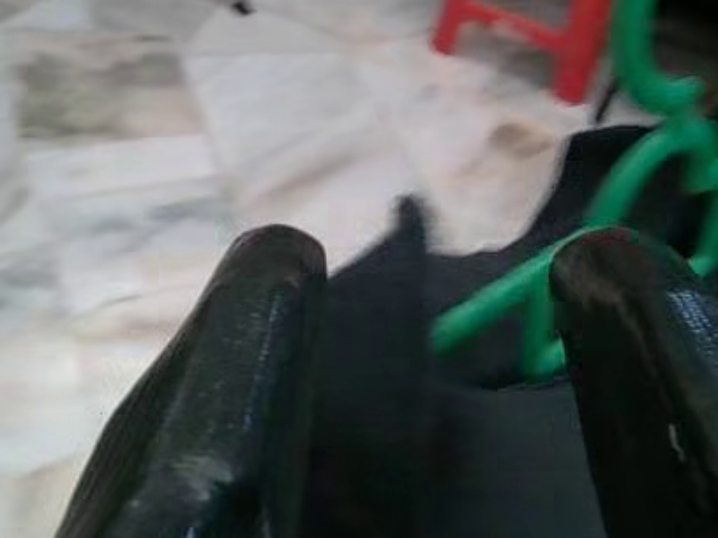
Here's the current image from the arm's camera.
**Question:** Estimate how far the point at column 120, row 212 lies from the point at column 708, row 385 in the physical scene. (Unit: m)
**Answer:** 1.154 m

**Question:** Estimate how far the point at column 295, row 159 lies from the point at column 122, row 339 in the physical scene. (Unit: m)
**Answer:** 0.411 m

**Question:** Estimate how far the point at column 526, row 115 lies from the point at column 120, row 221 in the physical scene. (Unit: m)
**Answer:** 0.741 m

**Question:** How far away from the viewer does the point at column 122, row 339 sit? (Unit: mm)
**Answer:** 1016 mm

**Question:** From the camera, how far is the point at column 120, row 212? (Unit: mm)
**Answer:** 1137 mm

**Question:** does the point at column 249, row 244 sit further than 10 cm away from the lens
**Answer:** no

